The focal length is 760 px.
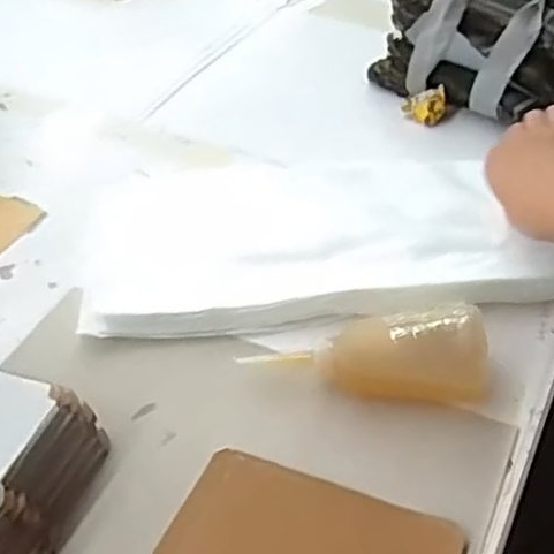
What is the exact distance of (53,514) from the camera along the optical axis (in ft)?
1.524

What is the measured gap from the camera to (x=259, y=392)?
0.523 metres

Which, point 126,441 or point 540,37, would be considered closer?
point 126,441

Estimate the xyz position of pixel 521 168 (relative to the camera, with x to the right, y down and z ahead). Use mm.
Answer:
(177, -79, 536)

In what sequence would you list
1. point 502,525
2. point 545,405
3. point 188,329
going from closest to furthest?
point 502,525 < point 545,405 < point 188,329

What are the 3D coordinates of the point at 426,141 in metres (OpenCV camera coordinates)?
(0.142, -0.128, 0.712)

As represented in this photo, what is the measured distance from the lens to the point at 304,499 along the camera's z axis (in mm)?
465

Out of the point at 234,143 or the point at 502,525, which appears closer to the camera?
the point at 502,525

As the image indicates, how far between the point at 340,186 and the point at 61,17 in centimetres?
44.0

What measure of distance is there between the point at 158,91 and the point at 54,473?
1.499ft

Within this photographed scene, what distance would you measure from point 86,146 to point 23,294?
18.2 centimetres

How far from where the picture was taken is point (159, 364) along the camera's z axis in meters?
0.554

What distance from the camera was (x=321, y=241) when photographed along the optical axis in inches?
25.21

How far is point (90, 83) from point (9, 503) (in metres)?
0.503

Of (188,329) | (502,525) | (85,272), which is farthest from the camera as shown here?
(85,272)

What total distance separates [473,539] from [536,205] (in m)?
0.236

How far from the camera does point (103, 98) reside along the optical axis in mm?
798

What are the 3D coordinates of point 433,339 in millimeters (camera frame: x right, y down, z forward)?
(103, 41, 488)

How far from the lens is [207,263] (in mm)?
636

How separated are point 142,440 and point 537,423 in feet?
0.880

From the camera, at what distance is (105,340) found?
57.1 cm

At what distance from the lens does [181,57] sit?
0.862 meters

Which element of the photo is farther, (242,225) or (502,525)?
(242,225)
